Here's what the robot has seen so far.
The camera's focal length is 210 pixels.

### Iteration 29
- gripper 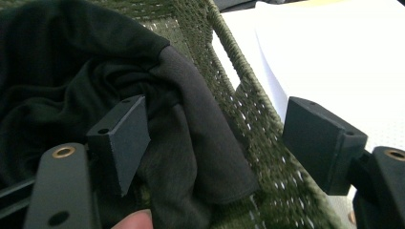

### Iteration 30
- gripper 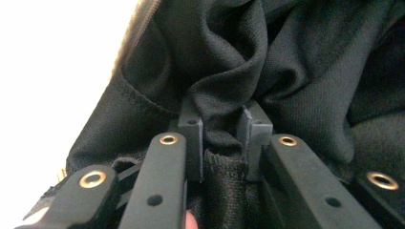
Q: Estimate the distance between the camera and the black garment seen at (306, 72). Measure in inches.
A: 4.0
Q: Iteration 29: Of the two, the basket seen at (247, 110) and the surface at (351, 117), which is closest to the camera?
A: basket seen at (247, 110)
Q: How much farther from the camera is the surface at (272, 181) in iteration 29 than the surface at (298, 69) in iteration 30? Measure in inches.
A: 3.2
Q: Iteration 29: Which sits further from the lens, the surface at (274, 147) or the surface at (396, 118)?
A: surface at (396, 118)
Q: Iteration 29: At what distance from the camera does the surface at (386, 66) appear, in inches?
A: 14.7
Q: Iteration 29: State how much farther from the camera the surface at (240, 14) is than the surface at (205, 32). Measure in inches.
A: 5.9
